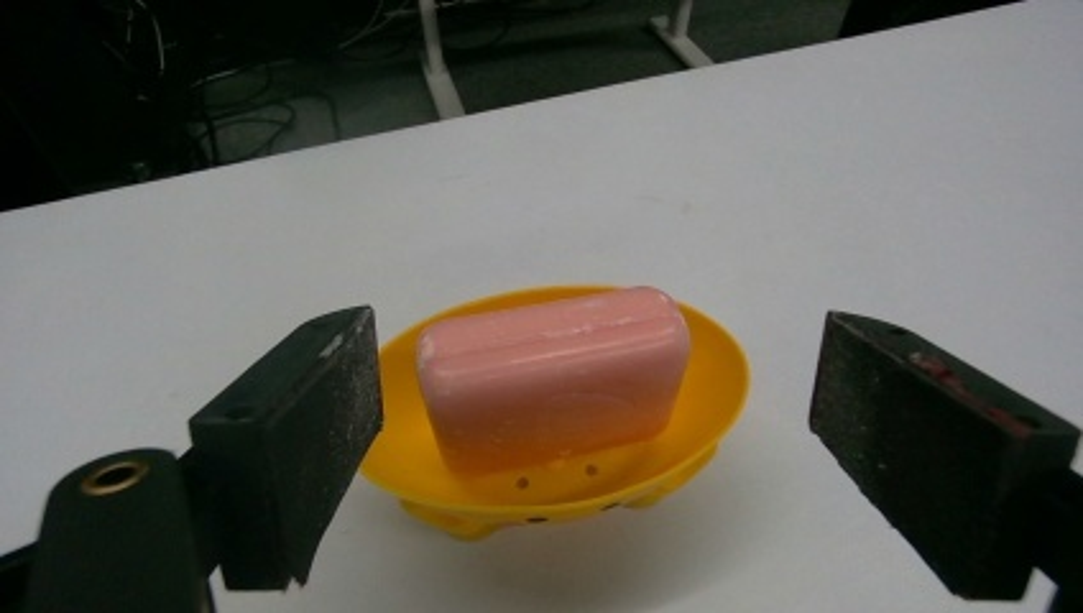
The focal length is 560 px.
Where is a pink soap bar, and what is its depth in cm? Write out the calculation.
Location: (550, 376)
Endpoints: (428, 403), (684, 358)
Span in the image = √((684 - 428)² + (403 - 358)²) = 260 px
Physical span ≈ 7.3 cm
Depth = focal length · physical span / span in the image = 560 · 7.3 / 260 = 15.7 cm
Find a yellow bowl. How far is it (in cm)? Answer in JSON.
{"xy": [461, 509], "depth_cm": 14.7}
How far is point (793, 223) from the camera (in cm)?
29.2
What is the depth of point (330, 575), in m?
0.19
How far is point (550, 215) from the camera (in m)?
0.29
